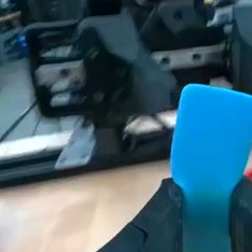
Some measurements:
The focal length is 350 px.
Depth to point column 118, row 44, please. Answer in millimeters. ~179 mm
Between point column 146, row 41 and the small blue rectangular block located at column 211, row 182, which is nearer the lens? the small blue rectangular block located at column 211, row 182
Do you think point column 168, row 30 or point column 141, row 231 is closer to the camera? point column 141, row 231
Camera-wise, point column 151, row 241 or point column 122, row 173, which is closer? point column 151, row 241
Next, the distance between point column 141, row 231 and the small blue rectangular block located at column 211, row 182. Answer in millimeters. ~33 mm
What's the z-distance of point column 205, row 211 from the camera, in millimeters? ~97 mm
